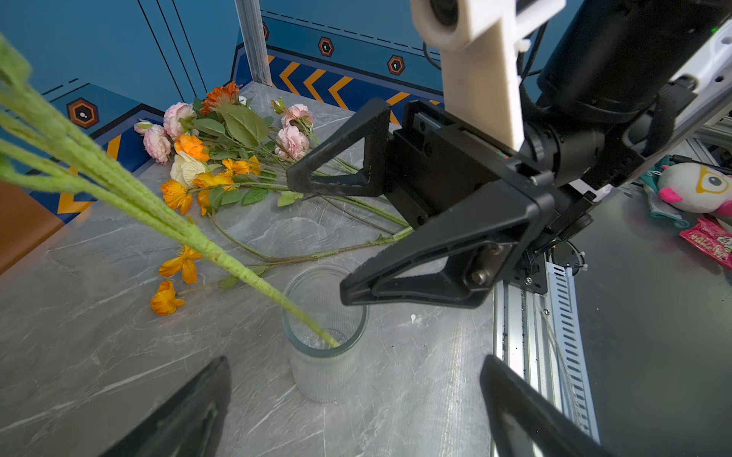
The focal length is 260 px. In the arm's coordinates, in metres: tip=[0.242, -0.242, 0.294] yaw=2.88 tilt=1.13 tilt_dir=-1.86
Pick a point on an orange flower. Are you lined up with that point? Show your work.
Orange flower: at (164, 303)
Where the gripper would land, going straight down: (339, 420)
Error right in the image ≈ -0.246 m
Error up in the image ≈ 0.123 m
Image right, in the arm's axes = (cos(yaw), sin(yaw)) = (cos(2.88), sin(2.88)) = (-0.966, 0.259)
Image up, in the arm's axes = (-sin(yaw), cos(yaw)) = (-0.259, -0.966)
Move = error right × image right + error up × image up = -0.246 × (-0.966, 0.259) + 0.123 × (-0.259, -0.966) = (0.206, -0.183) m
Target = tip + move = (0.242, -0.242) + (0.206, -0.183) = (0.448, -0.425) m
Length of the move = √(0.206² + (-0.183)²) = 0.276 m
Lined up (within 0.02 m)? 0.276 ≥ 0.02, so no
